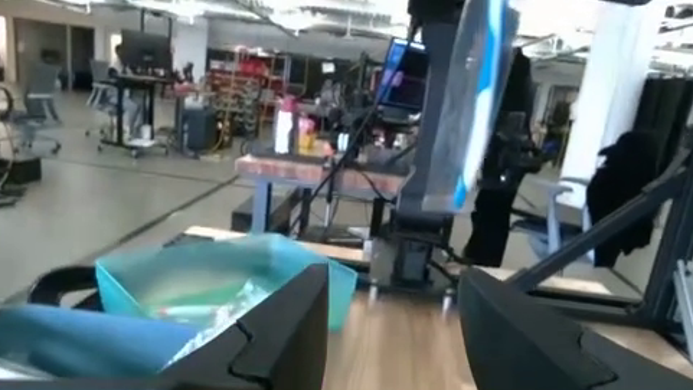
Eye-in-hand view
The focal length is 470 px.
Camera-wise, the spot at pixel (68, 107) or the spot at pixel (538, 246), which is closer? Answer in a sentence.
It's the spot at pixel (538, 246).

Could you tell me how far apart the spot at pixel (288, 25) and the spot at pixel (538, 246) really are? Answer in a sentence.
The distance is about 3.87m.

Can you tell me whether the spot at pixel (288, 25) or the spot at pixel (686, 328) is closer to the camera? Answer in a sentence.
The spot at pixel (686, 328) is closer to the camera.

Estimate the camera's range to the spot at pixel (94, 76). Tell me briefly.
About 5.51m from the camera.

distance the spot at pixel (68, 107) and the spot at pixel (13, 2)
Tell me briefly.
approx 1.32m

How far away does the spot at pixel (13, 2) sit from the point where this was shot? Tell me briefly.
Around 4.89m.

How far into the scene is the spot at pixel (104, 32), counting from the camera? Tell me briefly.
Close to 5.51m.

